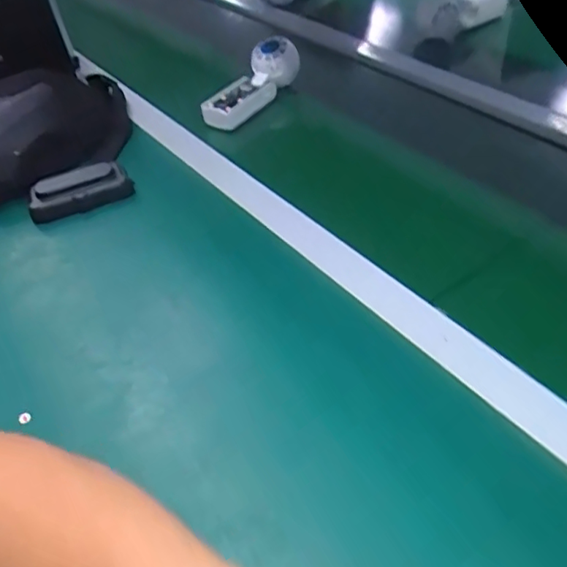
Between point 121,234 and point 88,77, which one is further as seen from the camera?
point 88,77

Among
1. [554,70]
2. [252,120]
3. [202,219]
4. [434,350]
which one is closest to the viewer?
[434,350]

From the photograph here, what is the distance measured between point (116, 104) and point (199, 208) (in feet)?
0.749

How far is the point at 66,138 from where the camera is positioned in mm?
586

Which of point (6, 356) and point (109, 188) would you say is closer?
point (109, 188)

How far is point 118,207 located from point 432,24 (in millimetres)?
568

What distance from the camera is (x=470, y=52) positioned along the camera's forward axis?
36.78 inches

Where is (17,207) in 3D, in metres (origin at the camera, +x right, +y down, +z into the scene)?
(-0.282, -0.080, 0.601)

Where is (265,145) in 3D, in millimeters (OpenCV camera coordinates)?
(-25, -195, 804)

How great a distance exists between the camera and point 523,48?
106.5 cm

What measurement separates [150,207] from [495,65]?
771 millimetres

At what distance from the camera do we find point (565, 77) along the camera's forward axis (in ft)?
3.634

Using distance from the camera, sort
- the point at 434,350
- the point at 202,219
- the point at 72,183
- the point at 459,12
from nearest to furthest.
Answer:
the point at 434,350
the point at 72,183
the point at 202,219
the point at 459,12

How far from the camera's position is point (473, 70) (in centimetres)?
98.6

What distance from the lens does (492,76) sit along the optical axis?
1.093 meters

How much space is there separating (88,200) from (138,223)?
6.0 cm

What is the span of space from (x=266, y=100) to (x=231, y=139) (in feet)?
0.242

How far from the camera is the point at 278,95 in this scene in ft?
2.567

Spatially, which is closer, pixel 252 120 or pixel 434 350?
pixel 434 350

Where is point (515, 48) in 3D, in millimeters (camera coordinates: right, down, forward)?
(435, -441, 1063)

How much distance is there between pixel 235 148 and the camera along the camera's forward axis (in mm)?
760

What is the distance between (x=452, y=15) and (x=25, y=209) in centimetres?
68.7

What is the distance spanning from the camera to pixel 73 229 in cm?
60.5
